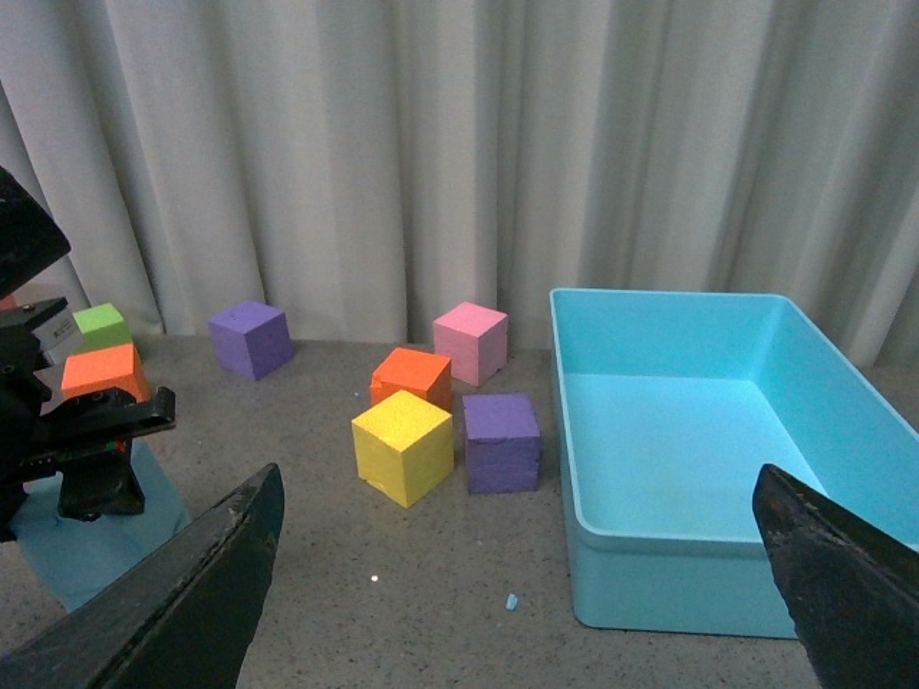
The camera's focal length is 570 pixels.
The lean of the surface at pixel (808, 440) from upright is 5 deg.
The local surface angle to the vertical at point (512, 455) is 2 deg.
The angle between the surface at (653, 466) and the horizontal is 1 deg.
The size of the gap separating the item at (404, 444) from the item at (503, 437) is 0.011 m.
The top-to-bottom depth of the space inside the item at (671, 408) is 0.097 m.
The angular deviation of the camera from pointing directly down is 60 deg.
